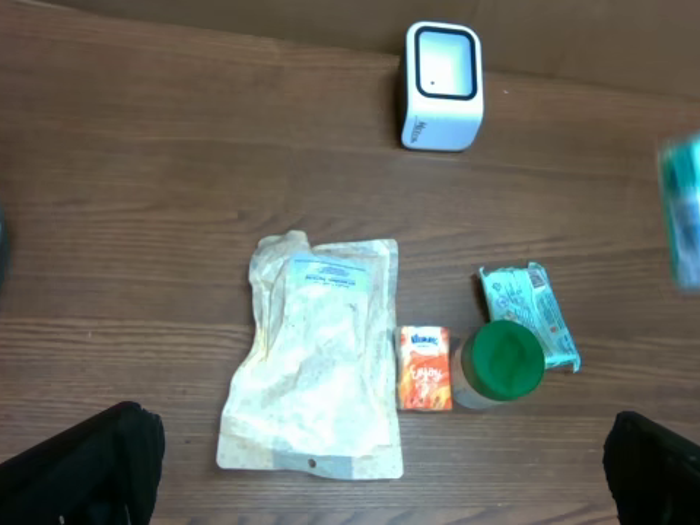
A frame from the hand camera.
> If the arm must stay on the far side of the packet at (425,385) from the pale pouch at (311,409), which side of the packet at (425,385) should it be on, left or right?
A: left B: right
B
> Which direction, left or right as seen by the camera, moves the pale pouch horizontally farther from the packet at (425,385)?
A: left B: right
A
